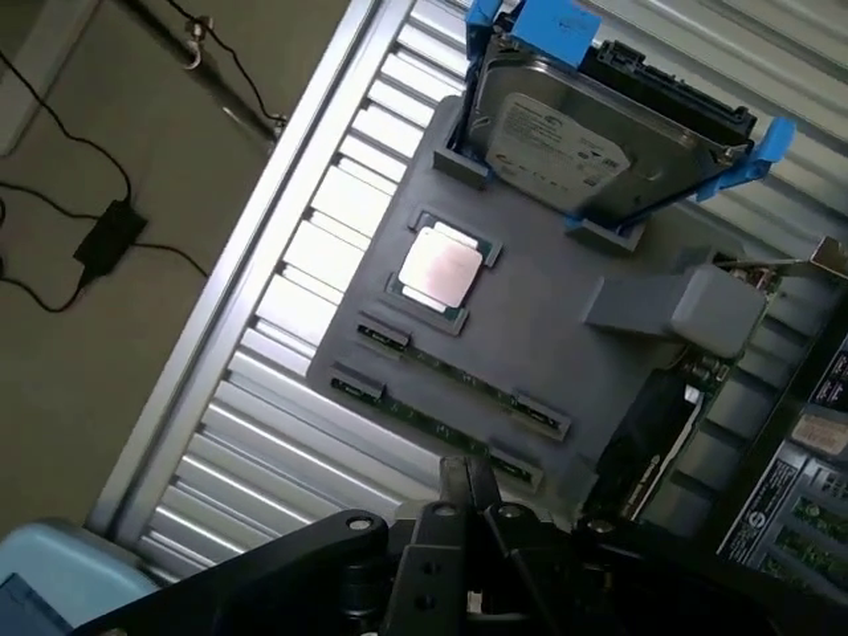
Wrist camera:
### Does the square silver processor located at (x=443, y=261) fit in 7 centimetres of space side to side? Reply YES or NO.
YES

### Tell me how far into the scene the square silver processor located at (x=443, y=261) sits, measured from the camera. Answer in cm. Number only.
31.7

